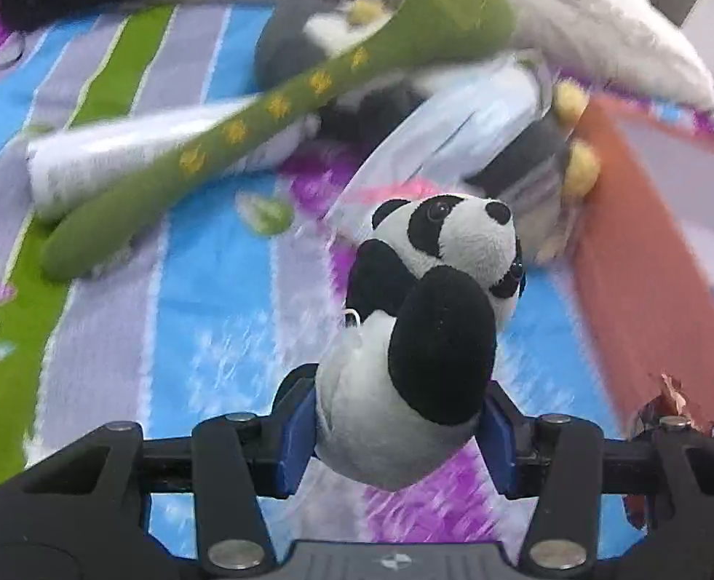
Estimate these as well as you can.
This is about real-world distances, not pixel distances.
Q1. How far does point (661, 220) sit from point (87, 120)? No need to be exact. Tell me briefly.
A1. Straight-line distance, point (87, 120) to point (661, 220): 457 mm.

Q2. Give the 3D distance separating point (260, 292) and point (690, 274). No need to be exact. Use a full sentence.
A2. The 3D distance between point (260, 292) and point (690, 274) comes to 290 mm.

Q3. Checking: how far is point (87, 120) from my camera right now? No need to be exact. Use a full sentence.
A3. Measured from the camera, point (87, 120) is 396 mm away.

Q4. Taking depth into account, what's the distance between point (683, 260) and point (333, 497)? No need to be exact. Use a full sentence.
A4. Measured in 3D, the distance from point (683, 260) to point (333, 497) is 275 mm.

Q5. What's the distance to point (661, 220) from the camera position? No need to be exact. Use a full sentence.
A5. As far as I can tell, point (661, 220) is 352 mm from the camera.

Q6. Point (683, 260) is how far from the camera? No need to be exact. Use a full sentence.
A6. The distance between the lens and point (683, 260) is 326 mm.

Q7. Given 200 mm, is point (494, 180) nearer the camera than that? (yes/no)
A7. no

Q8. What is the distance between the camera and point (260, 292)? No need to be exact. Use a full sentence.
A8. From where the picture was taken, point (260, 292) is about 357 mm away.

